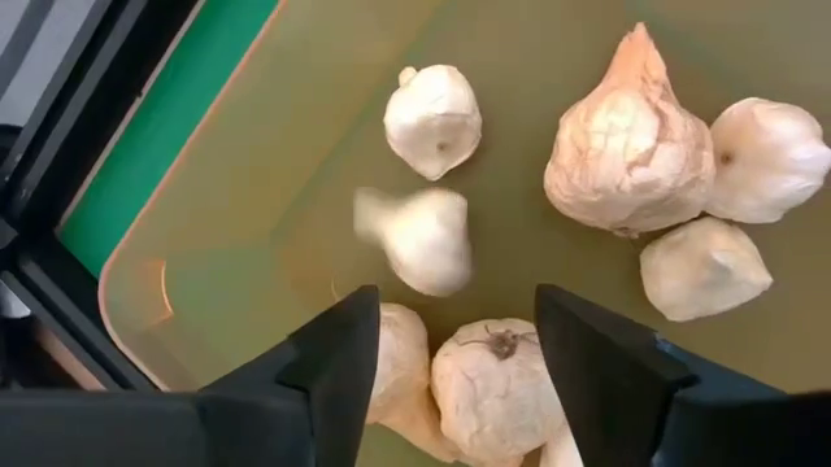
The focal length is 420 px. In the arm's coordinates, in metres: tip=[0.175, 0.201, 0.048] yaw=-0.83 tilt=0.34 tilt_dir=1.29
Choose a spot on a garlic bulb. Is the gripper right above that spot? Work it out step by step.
Garlic bulb: at (422, 240)
Going straight down, the gripper lands at: (469, 283)
Offset right in the picture ≈ -0.014 m
Offset up in the picture ≈ 0.017 m
Picture right, in the arm's axes = (cos(yaw), sin(yaw)) = (cos(-0.83), sin(-0.83)) = (0.675, -0.738)
Picture up, in the arm's axes = (-sin(yaw), cos(yaw)) = (0.738, 0.675)
Move = offset right × picture right + offset up × picture up = -0.014 × (0.675, -0.738) + 0.017 × (0.738, 0.675) = (0.003, 0.022) m
Goal = tip + move = (0.175, 0.201) + (0.003, 0.022) = (0.178, 0.223) m
Distance to move = √(0.003² + 0.022²) = 0.022 m
Lined up (within 0.02 m)? 0.022 ≥ 0.02, so no
